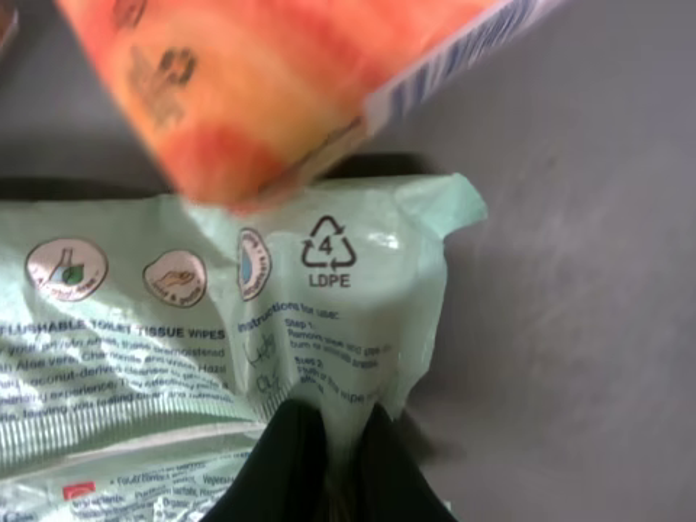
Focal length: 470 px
Which is at less depth: point (558, 97) or the orange cardboard box at (277, 87)?
A: point (558, 97)
B: the orange cardboard box at (277, 87)
-> B
Give the depth of point (451, 268) relative to the camera.
A: 56 mm
B: 182 mm
C: 101 mm
-> C
Would point (425, 412) be more than 260 mm from the camera in this shot?
A: No
B: Yes
-> A
What's the spatial distance between the orange cardboard box at (277, 87) and point (425, 412)?
A: 142 mm
B: 488 mm
C: 263 mm
D: 76 mm
-> D
I'd like the distance from the camera to point (57, 308).
A: 387 mm
B: 40 mm
C: 85 mm
D: 181 mm
-> C
Estimate the distance from the camera to point (81, 105).
A: 60 mm
B: 37 mm
C: 95 mm
-> C
